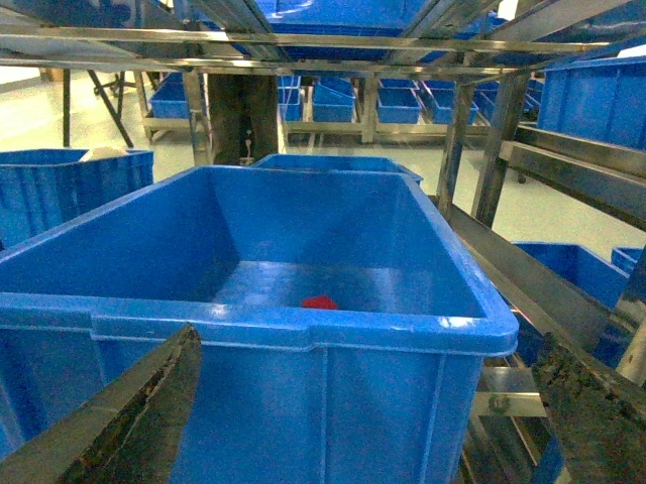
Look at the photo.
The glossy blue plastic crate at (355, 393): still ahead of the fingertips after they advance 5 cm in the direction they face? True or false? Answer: true
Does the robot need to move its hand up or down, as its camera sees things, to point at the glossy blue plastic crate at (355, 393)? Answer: down
